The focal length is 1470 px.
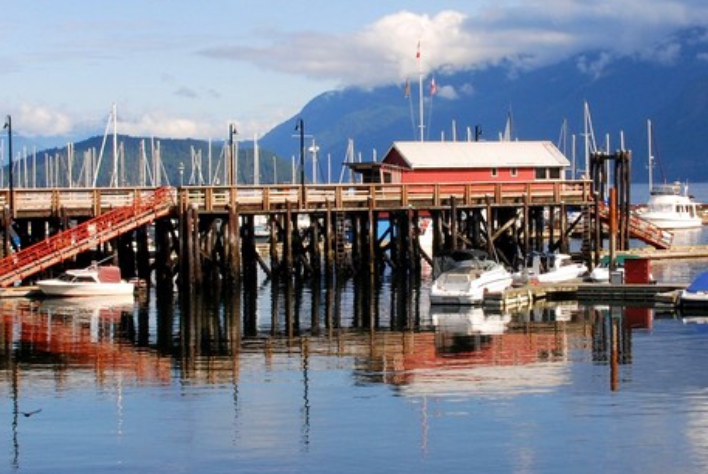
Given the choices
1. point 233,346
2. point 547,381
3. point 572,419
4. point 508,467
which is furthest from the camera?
point 233,346

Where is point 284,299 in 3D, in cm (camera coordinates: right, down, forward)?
(-364, 329, 7732)

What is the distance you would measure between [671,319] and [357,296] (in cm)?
2047

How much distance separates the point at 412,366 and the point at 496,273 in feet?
80.4

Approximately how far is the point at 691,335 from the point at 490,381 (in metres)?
15.1

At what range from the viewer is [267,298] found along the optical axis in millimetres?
78299

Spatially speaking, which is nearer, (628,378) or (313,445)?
(313,445)

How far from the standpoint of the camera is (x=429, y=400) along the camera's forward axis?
42.3 m

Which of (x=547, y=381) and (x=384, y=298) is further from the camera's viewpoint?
(x=384, y=298)

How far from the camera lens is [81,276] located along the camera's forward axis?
7623cm

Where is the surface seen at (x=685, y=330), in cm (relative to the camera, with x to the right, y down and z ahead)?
(1357, 384, 5966)

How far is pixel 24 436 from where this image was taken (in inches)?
1489

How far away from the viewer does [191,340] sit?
58.9m

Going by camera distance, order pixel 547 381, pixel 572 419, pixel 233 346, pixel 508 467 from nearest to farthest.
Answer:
pixel 508 467
pixel 572 419
pixel 547 381
pixel 233 346

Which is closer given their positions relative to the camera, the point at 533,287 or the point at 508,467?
the point at 508,467

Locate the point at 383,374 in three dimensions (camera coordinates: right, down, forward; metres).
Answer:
(0.97, 4.52, 48.54)

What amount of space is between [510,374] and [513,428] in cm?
1011

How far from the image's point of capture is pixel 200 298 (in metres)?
76.8

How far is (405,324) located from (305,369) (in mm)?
15244

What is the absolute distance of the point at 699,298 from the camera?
2635 inches

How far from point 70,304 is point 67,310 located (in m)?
2.99

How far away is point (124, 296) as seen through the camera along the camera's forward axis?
3005 inches

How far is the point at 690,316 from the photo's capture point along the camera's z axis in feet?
215
